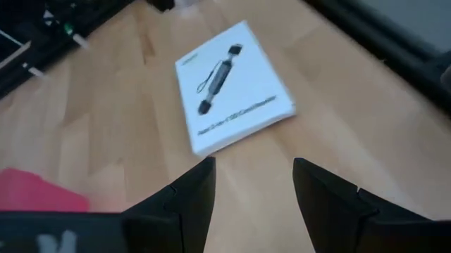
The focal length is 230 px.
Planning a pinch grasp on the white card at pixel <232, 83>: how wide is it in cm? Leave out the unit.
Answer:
8
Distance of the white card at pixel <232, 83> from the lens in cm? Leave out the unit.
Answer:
19
